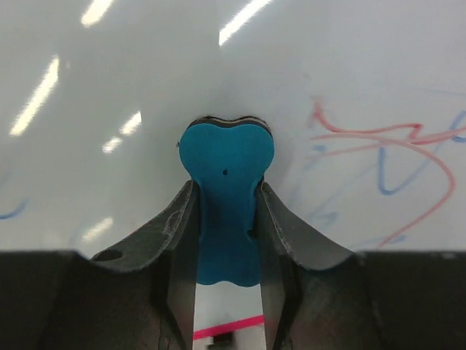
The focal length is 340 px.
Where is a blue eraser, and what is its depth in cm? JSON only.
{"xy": [226, 185], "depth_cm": 13.2}
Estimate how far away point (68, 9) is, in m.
0.131
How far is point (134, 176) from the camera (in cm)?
15.8
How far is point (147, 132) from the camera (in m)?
0.151
